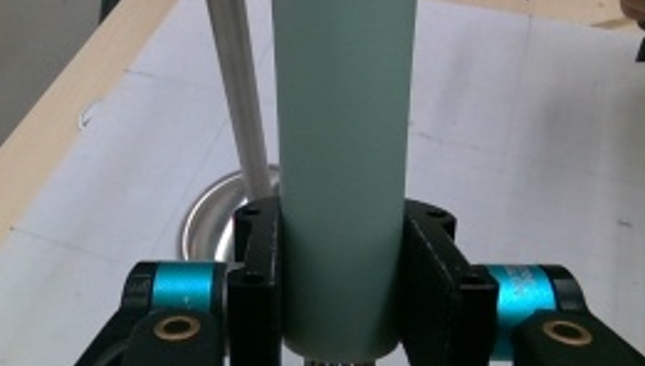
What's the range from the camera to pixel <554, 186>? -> 45.7 centimetres
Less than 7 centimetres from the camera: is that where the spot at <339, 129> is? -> no
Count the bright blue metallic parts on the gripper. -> There are two bright blue metallic parts on the gripper.
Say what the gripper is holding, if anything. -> The gripper is holding a smooth, grey-green cylindrical object.
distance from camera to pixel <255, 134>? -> 32.9 centimetres
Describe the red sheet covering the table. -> The sheet covering the table is white or pale grey, not red, and it has faint creases.
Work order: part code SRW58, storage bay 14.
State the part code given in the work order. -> The part code in the work order is SRW58.
